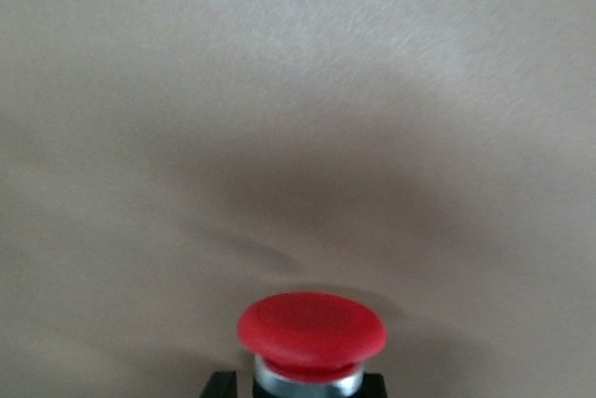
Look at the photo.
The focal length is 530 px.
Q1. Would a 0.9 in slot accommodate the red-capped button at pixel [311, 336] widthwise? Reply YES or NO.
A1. NO.

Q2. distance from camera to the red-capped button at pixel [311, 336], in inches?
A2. 5 in.

